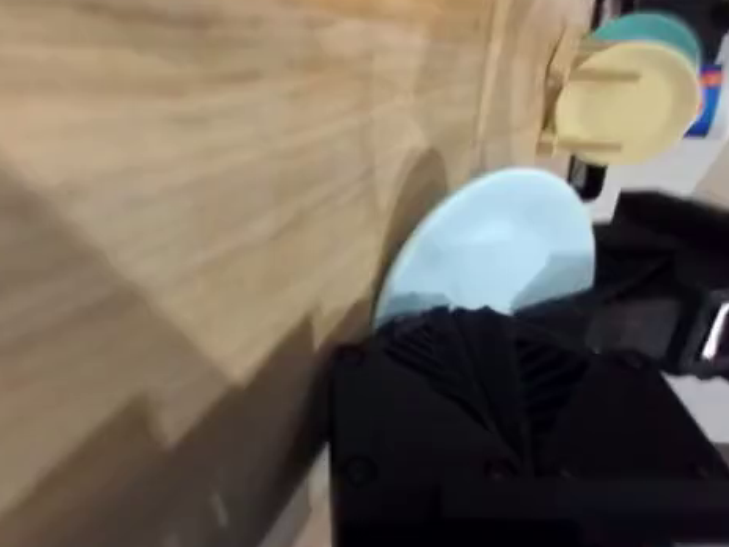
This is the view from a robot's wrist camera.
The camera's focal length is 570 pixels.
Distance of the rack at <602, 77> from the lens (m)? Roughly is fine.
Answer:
I'd estimate 0.52 m.
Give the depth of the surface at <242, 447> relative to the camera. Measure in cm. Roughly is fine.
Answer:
About 12 cm.
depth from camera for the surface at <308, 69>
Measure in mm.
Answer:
It's roughly 118 mm from the lens.
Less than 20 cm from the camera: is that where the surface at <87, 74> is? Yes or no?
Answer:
yes
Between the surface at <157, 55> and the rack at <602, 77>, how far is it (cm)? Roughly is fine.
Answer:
About 52 cm apart.
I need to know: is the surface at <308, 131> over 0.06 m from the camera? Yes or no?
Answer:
yes
